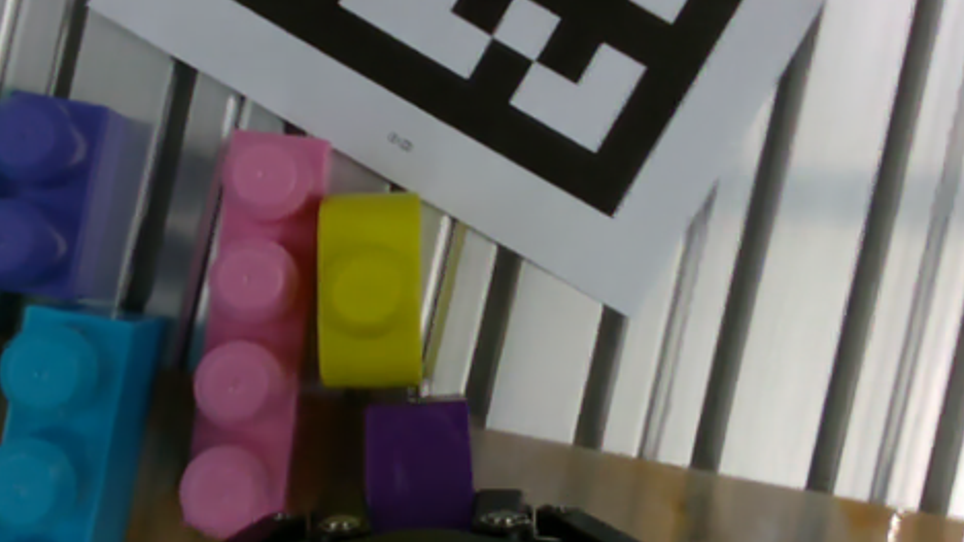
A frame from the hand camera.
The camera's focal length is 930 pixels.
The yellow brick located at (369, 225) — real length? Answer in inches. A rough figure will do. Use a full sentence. The overall length of the yellow brick located at (369, 225) works out to 2 in.
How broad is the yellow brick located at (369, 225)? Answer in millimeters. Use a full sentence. A gripper closing on the yellow brick located at (369, 225) needs an opening of about 29 mm.
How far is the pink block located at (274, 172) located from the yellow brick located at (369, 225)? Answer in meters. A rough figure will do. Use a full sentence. The estimated distance from the yellow brick located at (369, 225) to the pink block located at (274, 172) is 0.03 m.
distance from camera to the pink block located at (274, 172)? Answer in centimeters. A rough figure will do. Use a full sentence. Relative to the camera, the pink block located at (274, 172) sits at a depth of 28 cm.
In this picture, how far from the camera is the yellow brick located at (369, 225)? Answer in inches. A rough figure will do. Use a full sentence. Relative to the camera, the yellow brick located at (369, 225) sits at a depth of 11 in.
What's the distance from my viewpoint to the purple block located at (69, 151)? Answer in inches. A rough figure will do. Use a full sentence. The purple block located at (69, 151) sits 11 in from the camera.
